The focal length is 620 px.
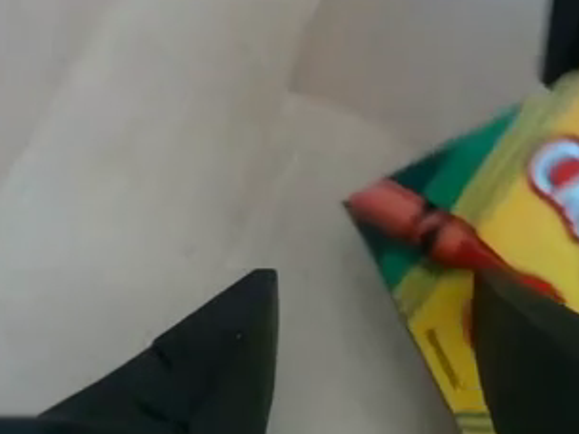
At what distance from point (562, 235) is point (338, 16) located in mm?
91

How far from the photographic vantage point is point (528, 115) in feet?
0.355

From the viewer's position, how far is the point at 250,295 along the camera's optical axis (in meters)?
0.092

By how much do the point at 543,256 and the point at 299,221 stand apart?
5.2cm

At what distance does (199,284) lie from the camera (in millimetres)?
124

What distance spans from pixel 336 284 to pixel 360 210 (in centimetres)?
2.2

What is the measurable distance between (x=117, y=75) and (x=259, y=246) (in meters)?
0.052

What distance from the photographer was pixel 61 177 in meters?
0.127

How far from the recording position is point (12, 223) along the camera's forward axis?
0.121m

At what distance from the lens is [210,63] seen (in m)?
0.149

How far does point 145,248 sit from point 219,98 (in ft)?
0.137

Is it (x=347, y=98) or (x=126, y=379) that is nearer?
(x=126, y=379)

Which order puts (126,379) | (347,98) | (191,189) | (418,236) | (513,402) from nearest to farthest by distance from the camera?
1. (126,379)
2. (513,402)
3. (418,236)
4. (191,189)
5. (347,98)

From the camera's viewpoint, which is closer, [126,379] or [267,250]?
[126,379]

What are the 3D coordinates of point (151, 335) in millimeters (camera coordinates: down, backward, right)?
(22, -117, -26)

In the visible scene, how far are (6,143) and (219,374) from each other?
0.084 metres

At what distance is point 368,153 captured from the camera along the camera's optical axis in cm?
14.8

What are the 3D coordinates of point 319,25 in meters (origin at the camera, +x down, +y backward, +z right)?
(-0.051, -0.163, 0.008)

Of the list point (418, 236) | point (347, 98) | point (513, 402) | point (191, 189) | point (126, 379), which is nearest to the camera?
point (126, 379)

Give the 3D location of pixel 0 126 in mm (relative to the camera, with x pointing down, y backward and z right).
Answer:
(-19, -129, -60)

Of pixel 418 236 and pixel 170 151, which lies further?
pixel 170 151

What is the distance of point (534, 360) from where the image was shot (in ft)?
0.263

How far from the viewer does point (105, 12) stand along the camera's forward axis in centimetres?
14.9
